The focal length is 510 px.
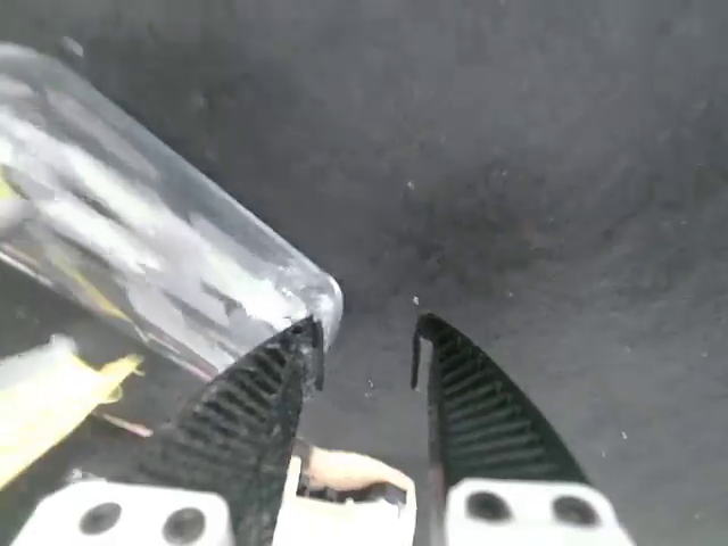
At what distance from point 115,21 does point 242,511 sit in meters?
0.099

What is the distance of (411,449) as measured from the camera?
0.203 meters

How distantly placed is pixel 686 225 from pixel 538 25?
66 millimetres

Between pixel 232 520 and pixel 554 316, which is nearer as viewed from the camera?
pixel 232 520

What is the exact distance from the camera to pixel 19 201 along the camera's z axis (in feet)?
0.445

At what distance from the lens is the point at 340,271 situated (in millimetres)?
147

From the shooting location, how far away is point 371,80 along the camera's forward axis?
4.40 inches

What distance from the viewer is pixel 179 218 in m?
0.138

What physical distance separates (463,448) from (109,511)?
0.186ft

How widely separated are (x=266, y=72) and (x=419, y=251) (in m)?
0.059

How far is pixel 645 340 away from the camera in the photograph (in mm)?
157

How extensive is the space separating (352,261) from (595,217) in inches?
2.54

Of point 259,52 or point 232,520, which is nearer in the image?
point 232,520

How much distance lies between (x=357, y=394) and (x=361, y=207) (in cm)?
7.8

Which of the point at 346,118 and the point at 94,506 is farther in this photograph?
the point at 346,118

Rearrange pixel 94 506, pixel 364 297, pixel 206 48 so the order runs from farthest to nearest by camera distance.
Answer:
pixel 364 297, pixel 206 48, pixel 94 506

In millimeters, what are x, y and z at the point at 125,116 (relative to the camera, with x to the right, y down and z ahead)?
(-58, -37, 121)

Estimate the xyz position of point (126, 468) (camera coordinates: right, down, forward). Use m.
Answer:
(-0.039, 0.031, 0.082)

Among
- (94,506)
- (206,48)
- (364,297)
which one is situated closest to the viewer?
(94,506)

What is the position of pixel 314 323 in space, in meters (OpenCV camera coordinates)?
(-0.015, 0.013, 0.129)

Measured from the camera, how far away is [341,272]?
0.147 metres

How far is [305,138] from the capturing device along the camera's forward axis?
0.121 metres

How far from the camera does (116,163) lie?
0.128 meters
